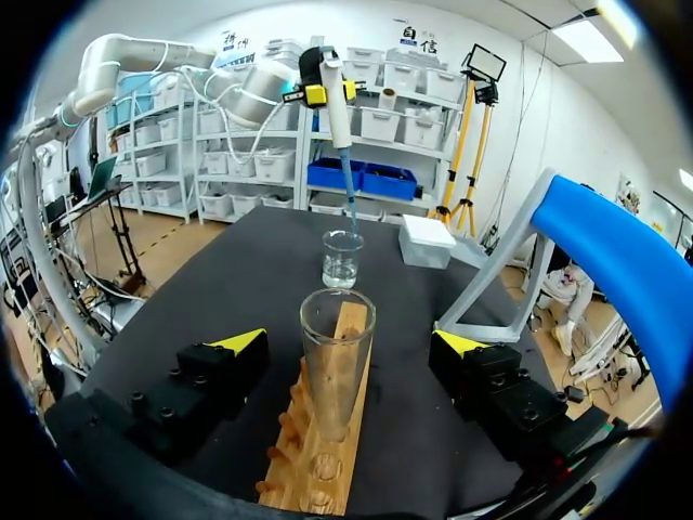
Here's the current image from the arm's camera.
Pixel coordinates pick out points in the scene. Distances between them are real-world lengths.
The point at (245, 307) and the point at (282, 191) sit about 2.0 m from each other.
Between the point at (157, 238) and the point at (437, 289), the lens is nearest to the point at (437, 289).
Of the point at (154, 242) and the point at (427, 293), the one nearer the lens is the point at (427, 293).
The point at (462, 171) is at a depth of 2.0 m.
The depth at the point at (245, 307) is 0.3 m.
